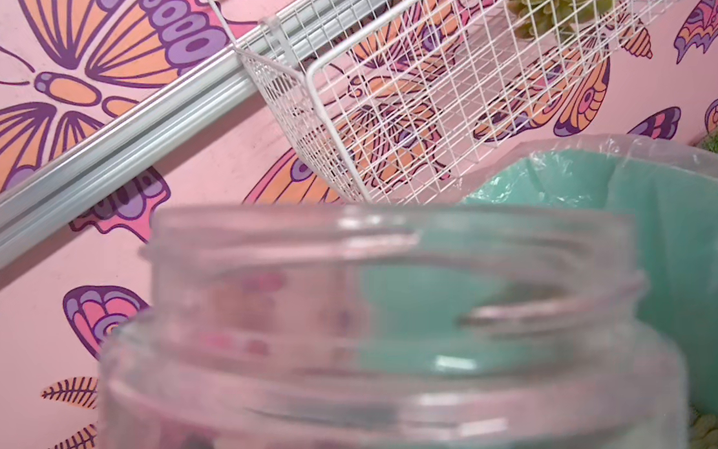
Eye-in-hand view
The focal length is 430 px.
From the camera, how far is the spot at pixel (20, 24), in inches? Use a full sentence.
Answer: The spot at pixel (20, 24) sits 11.2 inches from the camera.
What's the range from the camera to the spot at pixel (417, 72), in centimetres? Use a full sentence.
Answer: The depth of the spot at pixel (417, 72) is 41.2 centimetres.
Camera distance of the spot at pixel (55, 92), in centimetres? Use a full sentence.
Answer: The spot at pixel (55, 92) lies at roughly 30.1 centimetres from the camera.
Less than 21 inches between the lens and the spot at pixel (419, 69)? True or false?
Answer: True
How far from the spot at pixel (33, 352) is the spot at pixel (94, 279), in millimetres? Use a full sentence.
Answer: In the real scene, the spot at pixel (94, 279) and the spot at pixel (33, 352) are separated by 67 millimetres, point to point.
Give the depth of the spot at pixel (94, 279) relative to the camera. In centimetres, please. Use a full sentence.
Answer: From where the picture was taken, the spot at pixel (94, 279) is about 34.6 centimetres away.
